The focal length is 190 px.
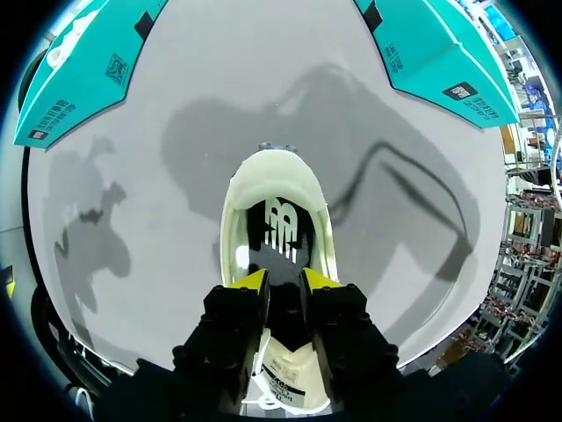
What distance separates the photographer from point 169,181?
0.19 meters

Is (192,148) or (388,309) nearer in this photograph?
(192,148)

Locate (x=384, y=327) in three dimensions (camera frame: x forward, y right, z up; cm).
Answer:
(23.9, 17.9, -22.1)

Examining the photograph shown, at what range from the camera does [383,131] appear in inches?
8.23

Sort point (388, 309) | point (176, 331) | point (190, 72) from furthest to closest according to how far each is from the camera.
point (388, 309) > point (176, 331) > point (190, 72)

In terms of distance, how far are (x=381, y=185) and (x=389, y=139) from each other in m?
0.07

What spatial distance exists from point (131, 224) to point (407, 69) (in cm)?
42.7

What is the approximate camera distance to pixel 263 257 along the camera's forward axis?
6.47 inches

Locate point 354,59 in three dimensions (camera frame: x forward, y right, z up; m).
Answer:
(0.197, 0.104, 0.208)

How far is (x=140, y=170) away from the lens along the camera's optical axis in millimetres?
182

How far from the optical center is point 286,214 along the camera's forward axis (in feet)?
0.52

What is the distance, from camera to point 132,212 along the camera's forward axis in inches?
7.28

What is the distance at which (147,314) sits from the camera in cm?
19.6

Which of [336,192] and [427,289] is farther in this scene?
[427,289]

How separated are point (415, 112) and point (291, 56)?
0.675 feet

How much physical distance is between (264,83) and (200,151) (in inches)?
4.34

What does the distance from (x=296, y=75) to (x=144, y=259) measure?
311 millimetres

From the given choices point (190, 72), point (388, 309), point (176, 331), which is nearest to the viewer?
point (190, 72)

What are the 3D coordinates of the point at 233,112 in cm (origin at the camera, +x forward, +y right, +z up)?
(19.0, -5.7, 10.3)

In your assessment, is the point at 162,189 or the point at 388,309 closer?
the point at 162,189

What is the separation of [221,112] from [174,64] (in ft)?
0.40

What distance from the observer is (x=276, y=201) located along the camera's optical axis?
0.517 feet

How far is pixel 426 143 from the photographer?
8.59 inches
